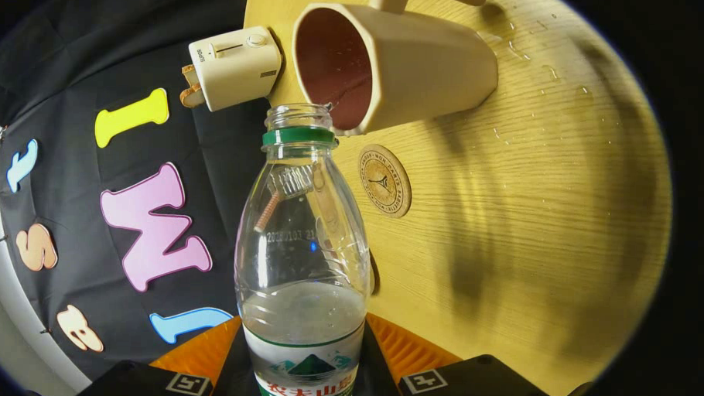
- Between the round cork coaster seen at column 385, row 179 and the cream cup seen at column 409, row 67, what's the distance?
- ~20.1cm
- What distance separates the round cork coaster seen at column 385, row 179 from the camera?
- Roughly 29.3cm from the viewpoint.
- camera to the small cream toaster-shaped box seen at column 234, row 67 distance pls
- Somewhere near 34.0cm.
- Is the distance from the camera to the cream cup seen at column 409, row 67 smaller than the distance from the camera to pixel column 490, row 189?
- yes
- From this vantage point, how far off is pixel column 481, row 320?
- Somewhere near 21.5cm.
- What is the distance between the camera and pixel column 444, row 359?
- Depth: 8.1cm.
